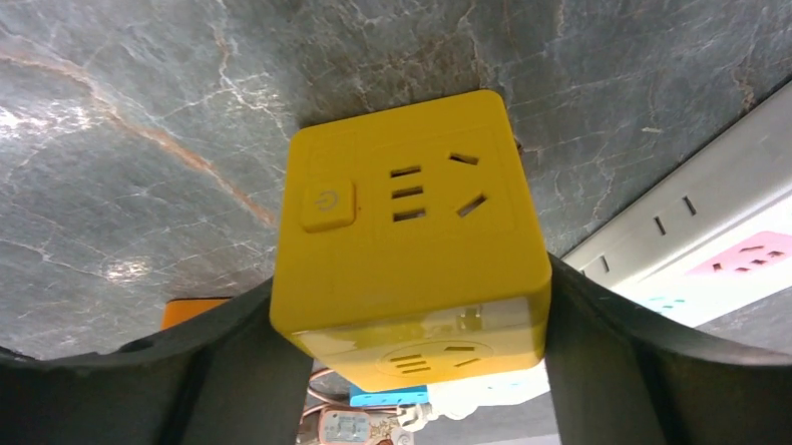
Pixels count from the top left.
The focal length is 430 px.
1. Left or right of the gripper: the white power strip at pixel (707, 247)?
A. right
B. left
A.
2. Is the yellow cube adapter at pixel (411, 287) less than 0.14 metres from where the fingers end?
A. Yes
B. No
A.
